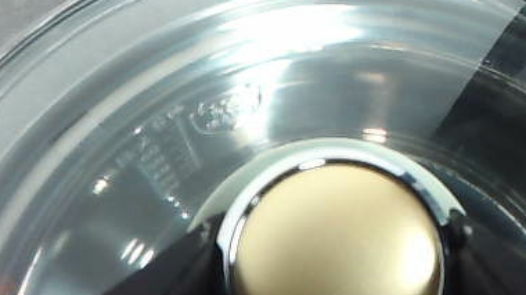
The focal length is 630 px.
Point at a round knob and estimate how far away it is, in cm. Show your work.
Location: (339, 254)
Endpoints: (234, 268), (440, 268)
Span in pixels = 440 - 234 = 206 px
True span: about 3.7 cm
Depth = focal length * true span / span in pixels = 630 * 3.7 / 206 = 11.3 cm
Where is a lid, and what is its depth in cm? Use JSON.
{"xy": [80, 154], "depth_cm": 17.1}
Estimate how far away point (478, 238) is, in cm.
11.5
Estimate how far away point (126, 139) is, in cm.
17.4
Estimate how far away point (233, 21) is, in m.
0.182
